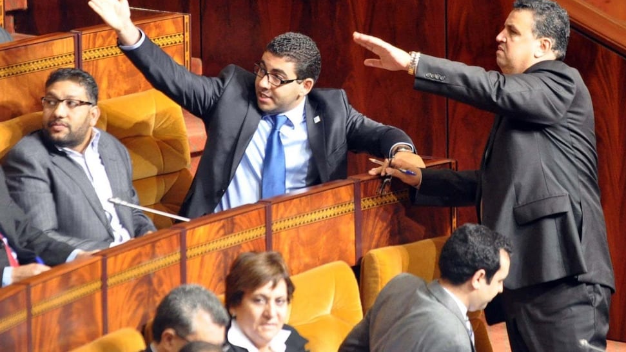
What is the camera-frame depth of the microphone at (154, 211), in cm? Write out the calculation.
Edge pixels: (108, 199), (190, 219)
Real span parallel to the image plane ≈ 25.0 cm
Span in the image = √((190 - 108)² + (219 - 199)²) = 84 px
Focal length ≈ 6160 px
Distance from the camera = focal length · real span / span in the image = 6160 · 25.0 / 84 = 1833.3 cm
